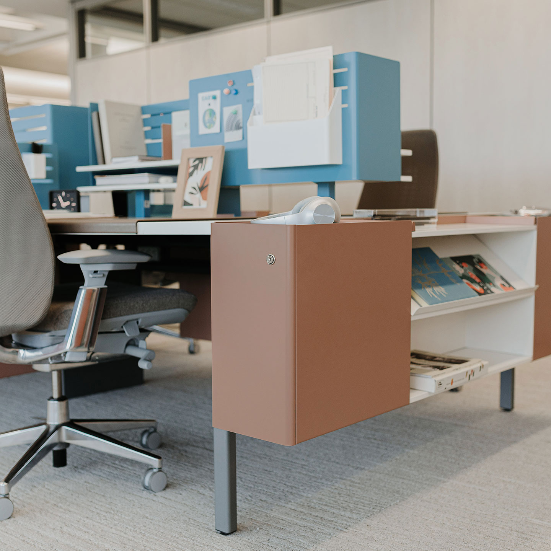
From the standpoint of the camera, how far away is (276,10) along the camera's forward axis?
15.5 ft

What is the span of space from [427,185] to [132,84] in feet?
12.3

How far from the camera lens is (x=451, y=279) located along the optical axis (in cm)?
196

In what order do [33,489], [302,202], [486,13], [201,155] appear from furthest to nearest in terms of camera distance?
[486,13], [201,155], [33,489], [302,202]

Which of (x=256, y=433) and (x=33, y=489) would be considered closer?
(x=256, y=433)

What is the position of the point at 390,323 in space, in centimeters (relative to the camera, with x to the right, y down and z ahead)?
(28, 12, 154)

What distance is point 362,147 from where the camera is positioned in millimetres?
1923

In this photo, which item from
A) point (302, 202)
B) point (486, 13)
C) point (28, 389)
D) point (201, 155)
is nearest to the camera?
point (302, 202)

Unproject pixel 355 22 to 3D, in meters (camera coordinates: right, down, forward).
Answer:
(0.55, -1.73, 4.34)

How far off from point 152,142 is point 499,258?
5.59 feet

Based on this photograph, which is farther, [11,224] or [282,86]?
[282,86]

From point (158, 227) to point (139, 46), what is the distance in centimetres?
468

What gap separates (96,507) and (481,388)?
71.8 inches

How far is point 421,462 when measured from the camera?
196 cm

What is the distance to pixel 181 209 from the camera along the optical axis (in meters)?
2.15

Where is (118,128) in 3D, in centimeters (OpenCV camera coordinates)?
(-74, -69, 297)

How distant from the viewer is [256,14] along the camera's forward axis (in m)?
4.82

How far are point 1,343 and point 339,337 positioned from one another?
858 mm

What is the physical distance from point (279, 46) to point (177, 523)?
12.8ft

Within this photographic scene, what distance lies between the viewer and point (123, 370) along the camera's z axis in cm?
285

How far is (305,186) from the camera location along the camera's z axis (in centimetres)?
459

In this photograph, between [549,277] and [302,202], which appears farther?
[549,277]

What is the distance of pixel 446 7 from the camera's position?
3.96 m
